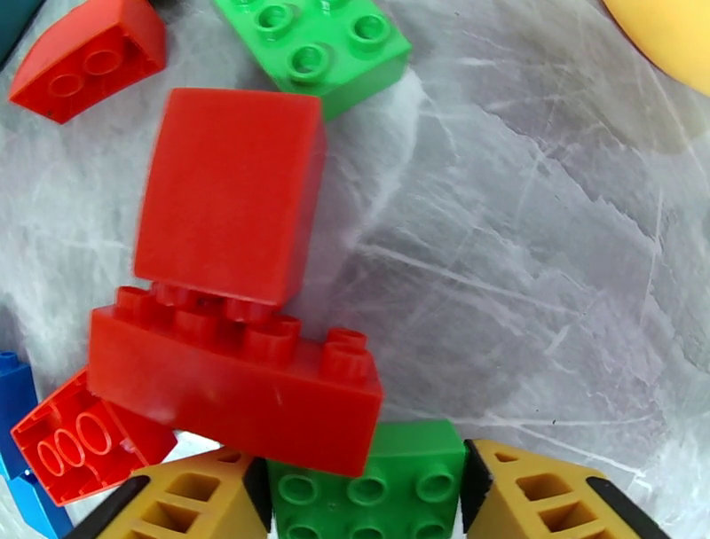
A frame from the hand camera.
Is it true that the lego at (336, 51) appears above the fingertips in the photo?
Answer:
Yes.
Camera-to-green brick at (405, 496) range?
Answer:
Somewhere near 3.0 inches.
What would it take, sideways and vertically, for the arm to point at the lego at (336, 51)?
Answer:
Shift 0.3 inches to the left and 3.7 inches up.
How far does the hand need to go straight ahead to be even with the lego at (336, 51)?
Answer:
The lego at (336, 51): 1.2 inches.
